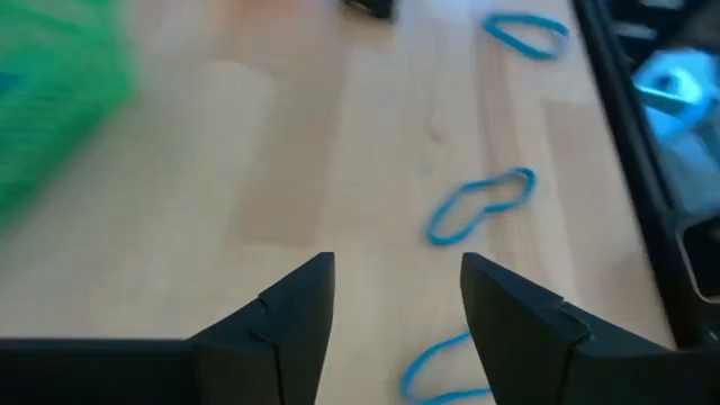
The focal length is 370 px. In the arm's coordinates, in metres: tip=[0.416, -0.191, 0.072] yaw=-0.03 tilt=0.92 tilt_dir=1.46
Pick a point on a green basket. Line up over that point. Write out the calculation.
Green basket: pixel (65, 78)
Spot straight below the gripper: (367, 331)
Error right in the picture ≈ -0.152 m
Error up in the picture ≈ 0.102 m
Picture right, in the arm's axes = (cos(yaw), sin(yaw)) = (cos(-0.03), sin(-0.03)) = (1.000, -0.030)
Picture up, in the arm's axes = (-sin(yaw), cos(yaw)) = (0.030, 1.000)
Move = error right · picture right + error up · picture up = -0.152 · (1.000, -0.030) + 0.102 · (0.030, 1.000) = (-0.149, 0.107) m
New position = tip + move = (0.416, -0.191) + (-0.149, 0.107) = (0.267, -0.084) m
Distance to move = √((-0.149)² + 0.107²) = 0.183 m
Lined up already (within 0.02 m)? 0.183 ≥ 0.02, so no
